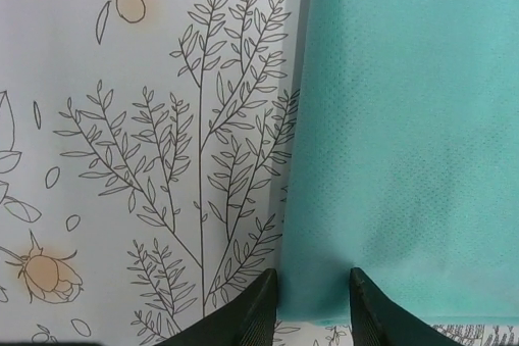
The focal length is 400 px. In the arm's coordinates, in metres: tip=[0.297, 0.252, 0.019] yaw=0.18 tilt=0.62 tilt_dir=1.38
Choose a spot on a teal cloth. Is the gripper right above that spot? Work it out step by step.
Teal cloth: at (468, 157)
Where the gripper would land: (311, 276)
Offset right in the picture ≈ 0.061 m
Offset up in the picture ≈ 0.043 m
Picture right, in the arm's axes = (cos(yaw), sin(yaw)) = (cos(0.18), sin(0.18)) = (0.984, 0.179)
Picture up, in the arm's axes = (-sin(yaw), cos(yaw)) = (-0.179, 0.984)
Move = offset right · picture right + offset up · picture up = 0.061 · (0.984, 0.179) + 0.043 · (-0.179, 0.984) = (0.052, 0.053) m
New position = tip + move = (0.297, 0.252) + (0.052, 0.053) = (0.349, 0.305) m
Distance to move = √(0.052² + 0.053²) = 0.074 m
Lined up (within 0.02 m)? 0.074 ≥ 0.02, so no
